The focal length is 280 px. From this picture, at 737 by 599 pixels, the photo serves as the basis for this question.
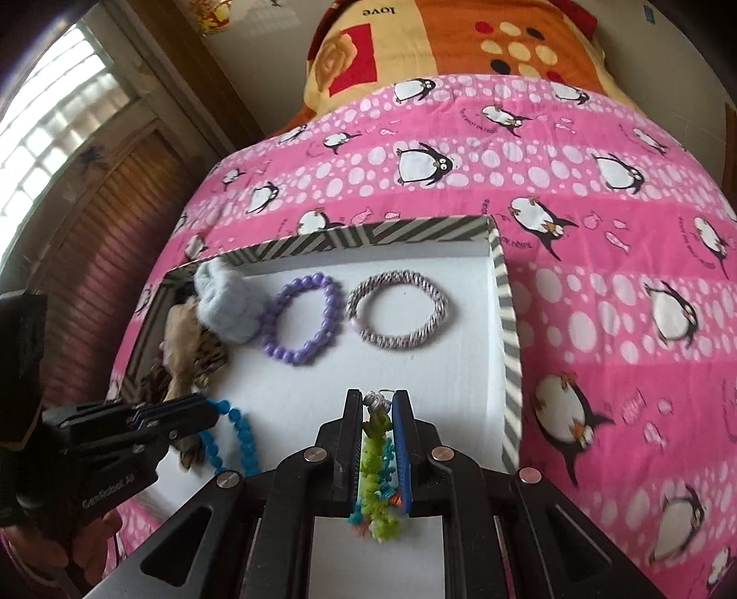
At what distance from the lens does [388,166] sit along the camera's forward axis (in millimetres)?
241

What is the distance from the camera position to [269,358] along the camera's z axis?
0.637 ft

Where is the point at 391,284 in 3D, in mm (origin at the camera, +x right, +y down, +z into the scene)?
(13, -29, 188)

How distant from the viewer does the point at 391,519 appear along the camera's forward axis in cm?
10.2

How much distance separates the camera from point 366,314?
0.183 metres

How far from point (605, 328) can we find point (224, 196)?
448 millimetres

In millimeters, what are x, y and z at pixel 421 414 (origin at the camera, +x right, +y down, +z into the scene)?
(27, 46, 145)

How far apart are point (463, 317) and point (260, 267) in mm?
170

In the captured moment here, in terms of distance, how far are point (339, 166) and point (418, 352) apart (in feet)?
0.717

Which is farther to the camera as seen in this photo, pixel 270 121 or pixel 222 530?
pixel 270 121

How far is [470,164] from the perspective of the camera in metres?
0.212

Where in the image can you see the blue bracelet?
[243,436]

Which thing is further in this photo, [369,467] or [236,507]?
[369,467]

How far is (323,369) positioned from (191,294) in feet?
0.652

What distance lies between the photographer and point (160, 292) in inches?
9.90

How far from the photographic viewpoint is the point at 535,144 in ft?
0.625

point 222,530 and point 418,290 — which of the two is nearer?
point 222,530

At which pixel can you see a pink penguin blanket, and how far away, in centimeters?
(576, 184), 16.8 centimeters

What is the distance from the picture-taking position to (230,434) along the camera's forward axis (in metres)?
0.177
